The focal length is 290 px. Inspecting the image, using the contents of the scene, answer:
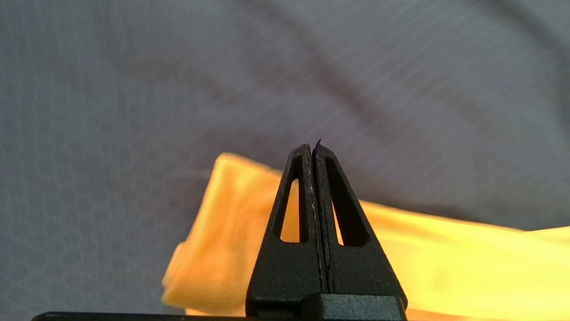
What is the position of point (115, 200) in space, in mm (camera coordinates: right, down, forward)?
(-76, 16, 130)

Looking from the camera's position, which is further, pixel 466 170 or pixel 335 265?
pixel 466 170

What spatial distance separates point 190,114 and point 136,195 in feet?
0.146

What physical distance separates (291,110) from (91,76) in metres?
0.094

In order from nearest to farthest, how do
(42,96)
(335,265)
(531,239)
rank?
1. (335,265)
2. (42,96)
3. (531,239)

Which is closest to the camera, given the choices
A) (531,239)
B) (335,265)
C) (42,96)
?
(335,265)

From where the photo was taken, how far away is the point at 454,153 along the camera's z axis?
15.8 centimetres

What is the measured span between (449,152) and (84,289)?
19.2cm

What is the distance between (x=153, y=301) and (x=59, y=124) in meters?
0.090

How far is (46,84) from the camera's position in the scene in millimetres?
128

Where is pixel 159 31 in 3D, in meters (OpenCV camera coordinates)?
(-0.059, -0.063, 0.137)

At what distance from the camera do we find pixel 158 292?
0.133m

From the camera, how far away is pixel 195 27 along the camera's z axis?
0.140 metres

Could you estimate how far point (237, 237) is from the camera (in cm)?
12.8

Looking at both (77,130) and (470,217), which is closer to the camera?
(77,130)

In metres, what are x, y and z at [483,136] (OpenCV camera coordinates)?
(0.113, -0.016, 0.162)

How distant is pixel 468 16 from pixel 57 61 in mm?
213

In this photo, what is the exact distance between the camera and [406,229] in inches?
5.74

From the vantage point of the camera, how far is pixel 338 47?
0.149 metres

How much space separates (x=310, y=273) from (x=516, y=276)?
0.145 metres

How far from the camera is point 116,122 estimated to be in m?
0.131

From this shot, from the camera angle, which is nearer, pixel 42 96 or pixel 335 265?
pixel 335 265

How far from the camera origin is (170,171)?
13.4 centimetres
